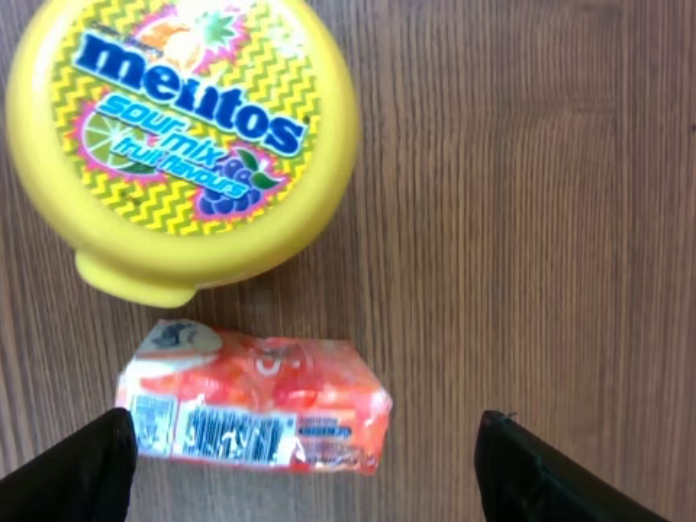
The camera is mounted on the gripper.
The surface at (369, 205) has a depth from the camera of 17.5 cm.
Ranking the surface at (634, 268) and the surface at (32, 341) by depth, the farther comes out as the surface at (634, 268).
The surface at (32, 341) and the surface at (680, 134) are 26.2 cm apart.
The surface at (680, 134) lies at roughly 20.1 cm from the camera.
